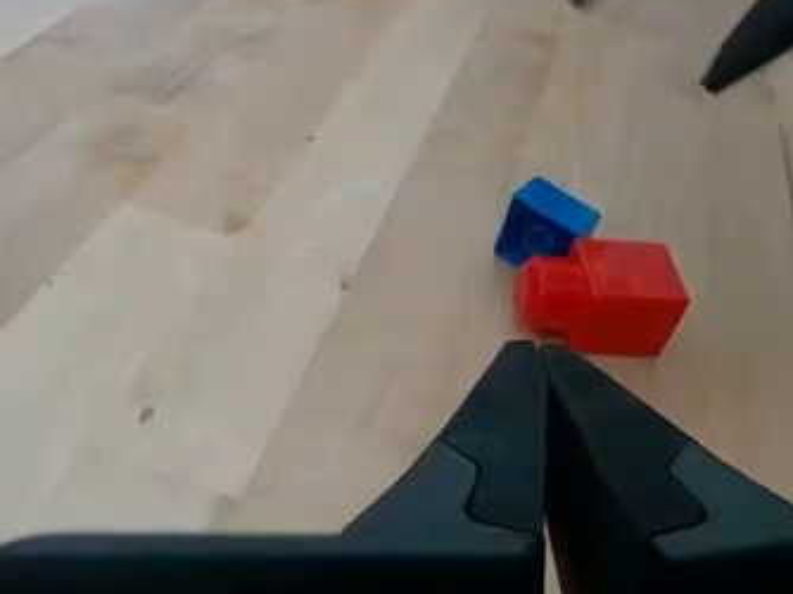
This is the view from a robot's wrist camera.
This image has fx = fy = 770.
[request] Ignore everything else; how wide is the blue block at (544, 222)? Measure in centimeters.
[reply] ~2.7 centimeters
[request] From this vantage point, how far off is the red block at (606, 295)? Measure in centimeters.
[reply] ~27.0 centimeters
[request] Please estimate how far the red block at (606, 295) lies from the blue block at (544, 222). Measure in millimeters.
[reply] ~43 millimeters
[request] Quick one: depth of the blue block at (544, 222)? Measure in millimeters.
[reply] ~298 millimeters
